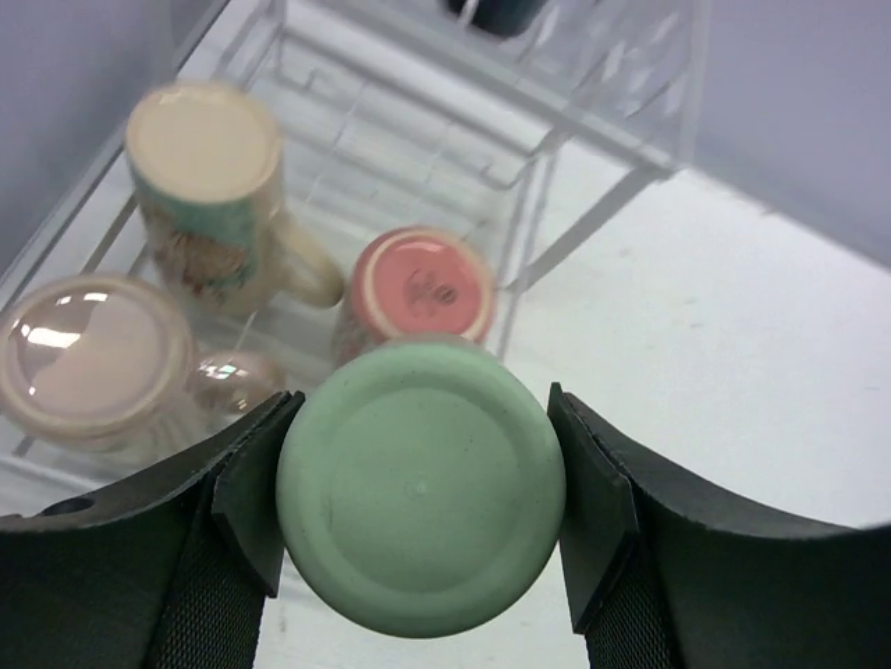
Input: To put the light green mug at <421, 488> on the opposite side of the pale mug at <91, 356> in the camera's view, should it be moved right or left?
Output: Left.
Input: Would choosing the pale mug at <91, 356> be an error if the request was for whichever of the pale mug at <91, 356> and the light green mug at <421, 488> is further left in the image?
Output: No.
Input: Pulled directly away from the camera, would the light green mug at <421, 488> lead the way ahead of the cream mug at <209, 181>?
Output: No.
Input: Would turning the camera left swing it toward or away from the cream mug at <209, 181>?
Output: Toward.
Input: After a top-bottom mirror of this image, would the cream mug at <209, 181> sit in the left or right half?
Output: Left.
